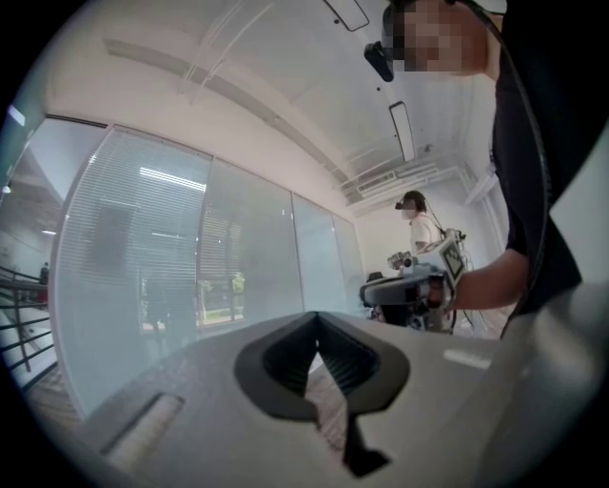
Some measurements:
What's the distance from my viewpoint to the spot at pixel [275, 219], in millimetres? 1497 mm
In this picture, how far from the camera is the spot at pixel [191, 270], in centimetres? 79.6 cm
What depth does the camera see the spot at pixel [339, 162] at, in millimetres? 2651 mm
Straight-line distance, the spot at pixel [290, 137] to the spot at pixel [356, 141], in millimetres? 1144 mm
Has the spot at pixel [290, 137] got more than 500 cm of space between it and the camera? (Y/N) N
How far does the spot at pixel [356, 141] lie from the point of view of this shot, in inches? 85.9 in
